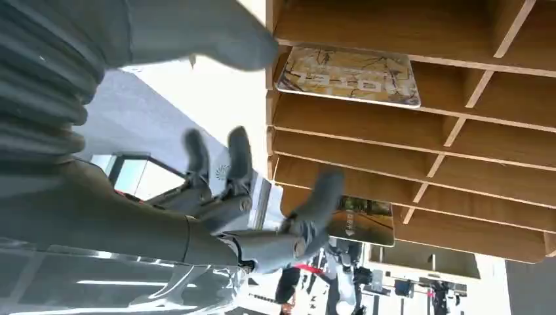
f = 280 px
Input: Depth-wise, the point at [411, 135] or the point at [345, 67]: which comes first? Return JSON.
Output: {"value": "point at [345, 67]"}
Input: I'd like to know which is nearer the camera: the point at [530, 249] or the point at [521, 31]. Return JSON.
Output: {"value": "point at [521, 31]"}
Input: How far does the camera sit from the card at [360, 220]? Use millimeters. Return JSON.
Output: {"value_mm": 194}
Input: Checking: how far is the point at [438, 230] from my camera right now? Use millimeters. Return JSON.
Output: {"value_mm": 220}
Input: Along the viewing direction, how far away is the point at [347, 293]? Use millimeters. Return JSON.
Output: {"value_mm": 1715}
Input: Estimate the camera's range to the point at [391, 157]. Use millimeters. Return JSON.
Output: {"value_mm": 187}
